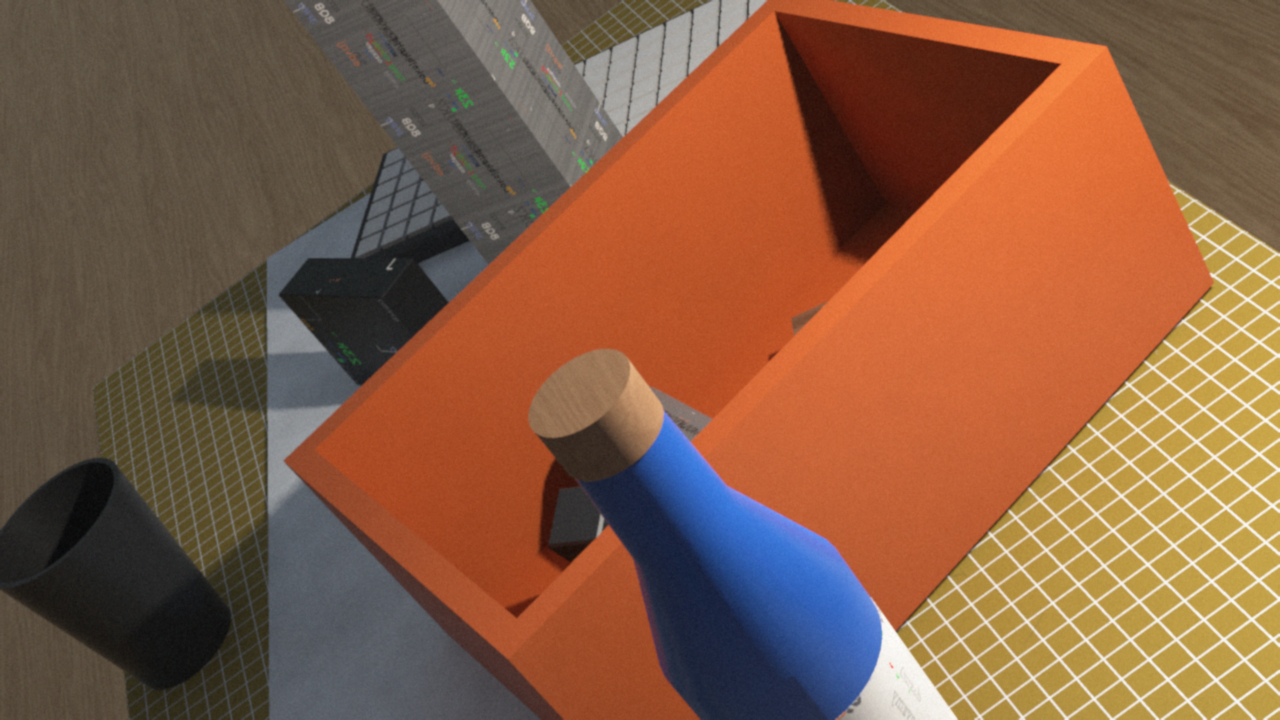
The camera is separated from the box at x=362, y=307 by 89.7 centimetres.
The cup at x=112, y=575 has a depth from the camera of 82.1 centimetres.
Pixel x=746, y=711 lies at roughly 47.3 centimetres from the camera.
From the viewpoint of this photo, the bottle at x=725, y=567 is 45.8 centimetres away.
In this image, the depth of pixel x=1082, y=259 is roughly 64.4 centimetres.
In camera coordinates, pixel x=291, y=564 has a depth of 88.8 centimetres.
